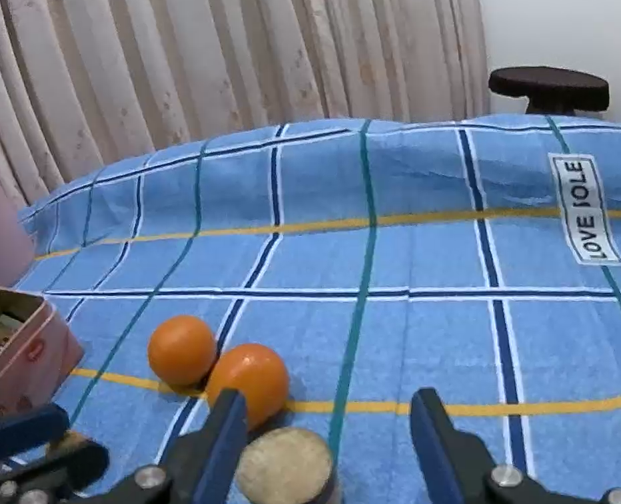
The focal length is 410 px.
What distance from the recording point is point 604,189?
0.232 meters

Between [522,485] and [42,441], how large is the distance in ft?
0.630

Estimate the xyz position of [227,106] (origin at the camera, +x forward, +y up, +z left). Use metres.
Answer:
(1.230, 0.470, 0.265)

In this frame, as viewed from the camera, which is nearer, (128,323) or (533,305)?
(533,305)

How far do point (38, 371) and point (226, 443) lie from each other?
0.627 ft

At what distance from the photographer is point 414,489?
0.129 metres

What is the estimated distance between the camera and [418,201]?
0.287 metres

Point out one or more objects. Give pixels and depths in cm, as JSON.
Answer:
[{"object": "jar", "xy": [294, 483], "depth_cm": 11.5}, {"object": "oranges", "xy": [182, 350], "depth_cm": 19.3}, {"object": "tin", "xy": [3, 353], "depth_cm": 18.6}]

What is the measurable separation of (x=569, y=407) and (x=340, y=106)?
1.490 meters

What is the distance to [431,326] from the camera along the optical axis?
20.1 cm

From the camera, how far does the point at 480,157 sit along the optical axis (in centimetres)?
26.7

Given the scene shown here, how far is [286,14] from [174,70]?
1.377ft

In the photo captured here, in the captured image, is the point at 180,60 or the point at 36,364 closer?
the point at 36,364

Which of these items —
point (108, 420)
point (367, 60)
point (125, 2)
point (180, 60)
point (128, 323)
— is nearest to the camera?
point (108, 420)

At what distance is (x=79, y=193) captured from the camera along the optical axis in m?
0.427

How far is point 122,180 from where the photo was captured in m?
0.401

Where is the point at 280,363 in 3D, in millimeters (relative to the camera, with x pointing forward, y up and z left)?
(175, -49, 14)

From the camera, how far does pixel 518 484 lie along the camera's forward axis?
0.211 feet
